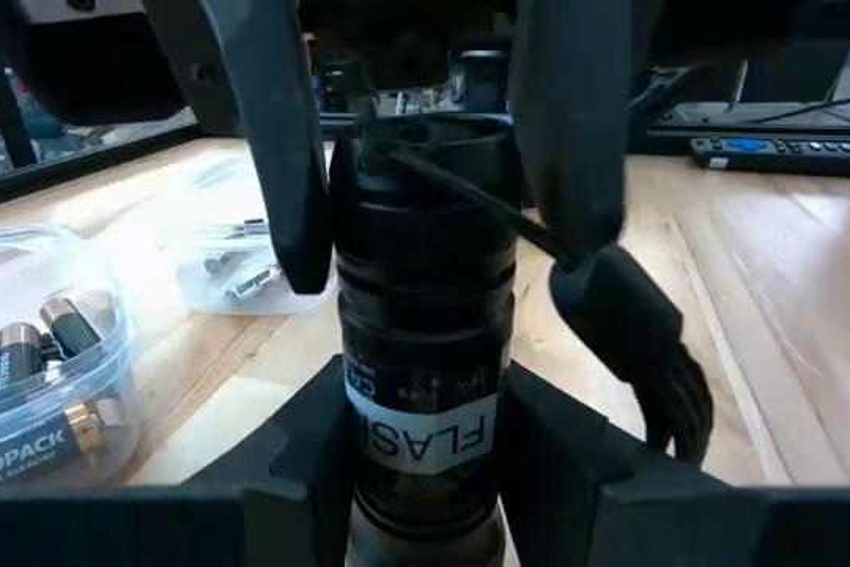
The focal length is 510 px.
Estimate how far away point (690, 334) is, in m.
0.214
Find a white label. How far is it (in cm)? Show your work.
Pixel: (421, 443)
Edges: (357, 425), (492, 437)
Size in pixels = √((492 - 357)² + (437 - 425)²) = 136 px
Real size ≈ 2.2 cm
Distance from the camera = focal length × real size / size in pixels = 510 × 2.2 / 136 = 8.2 cm
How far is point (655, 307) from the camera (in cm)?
6.5
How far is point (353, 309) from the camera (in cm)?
7.5
